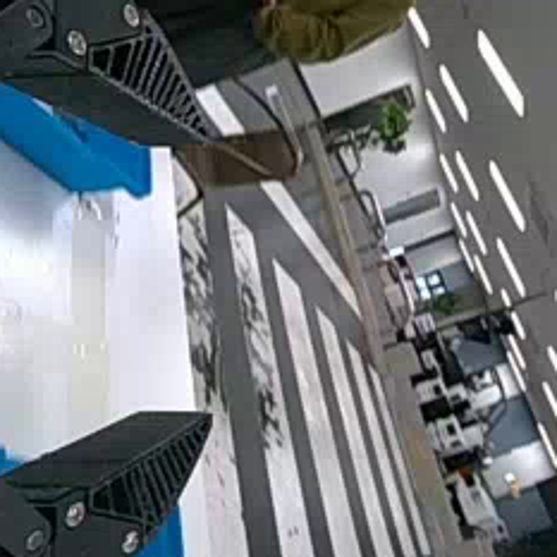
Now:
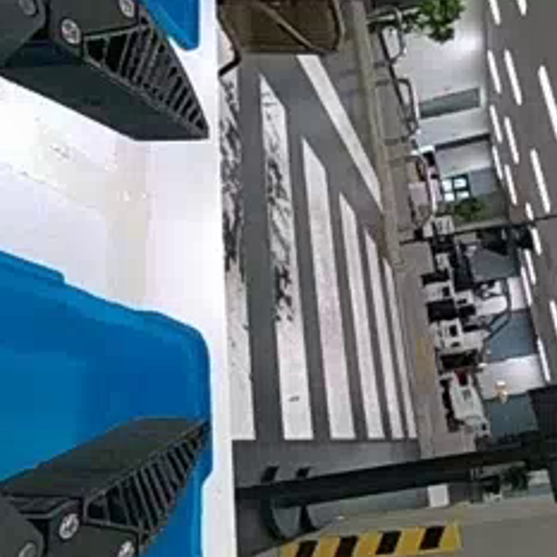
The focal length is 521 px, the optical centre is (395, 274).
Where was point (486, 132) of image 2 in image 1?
[451, 228]
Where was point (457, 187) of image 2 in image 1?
[432, 284]
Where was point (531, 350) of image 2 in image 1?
[534, 437]
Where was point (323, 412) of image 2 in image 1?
[326, 542]
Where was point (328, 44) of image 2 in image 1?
[288, 169]
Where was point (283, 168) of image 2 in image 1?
[256, 291]
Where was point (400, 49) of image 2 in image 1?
[357, 164]
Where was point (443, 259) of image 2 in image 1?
[429, 357]
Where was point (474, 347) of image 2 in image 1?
[476, 443]
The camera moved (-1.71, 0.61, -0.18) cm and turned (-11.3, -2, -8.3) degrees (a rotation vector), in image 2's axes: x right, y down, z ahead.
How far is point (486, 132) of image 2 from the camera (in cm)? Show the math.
In image 1: (451, 228)
Lens distortion: small
Corrected for the turn = (451, 228) rotated by (11.3, 2, 8.3) degrees = (486, 132)
Shift in x = 486 − 486 = 0 px, too small to triangulate
Estimated depth ≈ 731.7 cm
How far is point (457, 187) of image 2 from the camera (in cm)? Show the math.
In image 1: (432, 284)
Lens distortion: small
Corrected for the turn = (432, 284) rotated by (11.3, 2, 8.3) degrees = (457, 187)
Shift in x = 457 − 457 = 0 px, too small to triangulate
Estimated depth ≈ 743.1 cm
